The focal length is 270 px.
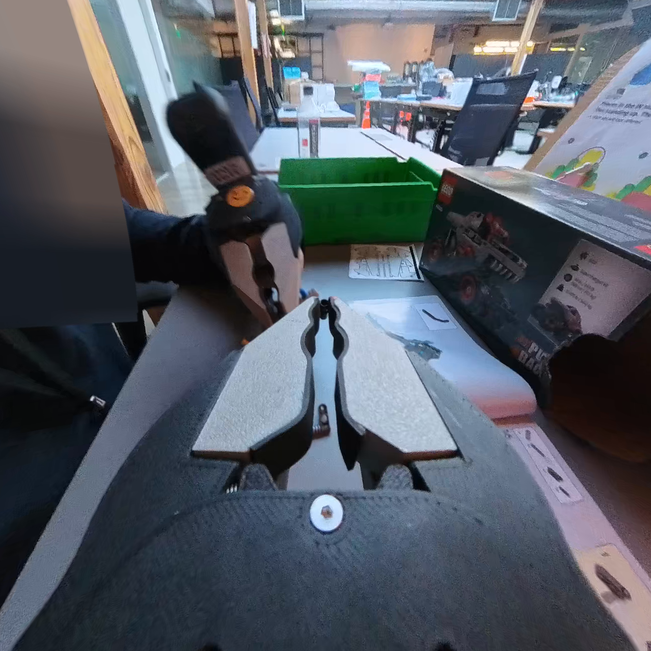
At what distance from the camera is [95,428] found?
0.29m

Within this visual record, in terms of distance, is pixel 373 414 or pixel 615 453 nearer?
pixel 373 414

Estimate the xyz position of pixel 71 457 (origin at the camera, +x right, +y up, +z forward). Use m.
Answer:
(-0.246, -0.128, 0.265)

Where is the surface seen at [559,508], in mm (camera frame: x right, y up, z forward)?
(160, -125, 186)

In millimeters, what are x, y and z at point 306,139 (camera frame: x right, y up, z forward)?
(-57, 561, 822)

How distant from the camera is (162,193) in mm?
3300

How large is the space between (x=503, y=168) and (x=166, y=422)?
1.448ft

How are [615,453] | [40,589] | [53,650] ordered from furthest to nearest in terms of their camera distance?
[615,453]
[40,589]
[53,650]

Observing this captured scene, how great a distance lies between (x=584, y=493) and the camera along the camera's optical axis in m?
0.19

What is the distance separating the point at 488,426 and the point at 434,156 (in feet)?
4.26

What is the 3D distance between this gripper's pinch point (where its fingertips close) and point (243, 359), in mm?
71

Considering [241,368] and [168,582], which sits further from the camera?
[241,368]

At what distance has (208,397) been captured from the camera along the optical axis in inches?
3.06

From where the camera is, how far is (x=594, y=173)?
0.32m

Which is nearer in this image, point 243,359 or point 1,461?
point 243,359

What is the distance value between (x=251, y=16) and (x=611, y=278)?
5.74 meters

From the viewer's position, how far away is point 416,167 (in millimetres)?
556

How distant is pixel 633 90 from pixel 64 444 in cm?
70.3

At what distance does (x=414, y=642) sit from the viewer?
0.04 m

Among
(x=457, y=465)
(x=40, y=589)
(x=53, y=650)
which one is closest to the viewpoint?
(x=53, y=650)

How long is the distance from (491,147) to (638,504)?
163.7 centimetres

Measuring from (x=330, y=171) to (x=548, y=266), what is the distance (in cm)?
48.9

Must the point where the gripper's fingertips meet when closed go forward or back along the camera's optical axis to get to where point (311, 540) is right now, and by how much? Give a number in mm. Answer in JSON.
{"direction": "back", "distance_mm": 107}

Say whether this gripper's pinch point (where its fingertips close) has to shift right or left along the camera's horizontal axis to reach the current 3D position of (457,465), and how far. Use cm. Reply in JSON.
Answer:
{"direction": "right", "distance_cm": 3.0}

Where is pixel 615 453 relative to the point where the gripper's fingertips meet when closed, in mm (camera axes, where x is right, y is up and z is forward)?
(214, -108, 48)

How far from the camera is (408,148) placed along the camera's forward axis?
1237 millimetres

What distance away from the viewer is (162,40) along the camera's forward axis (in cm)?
407.1
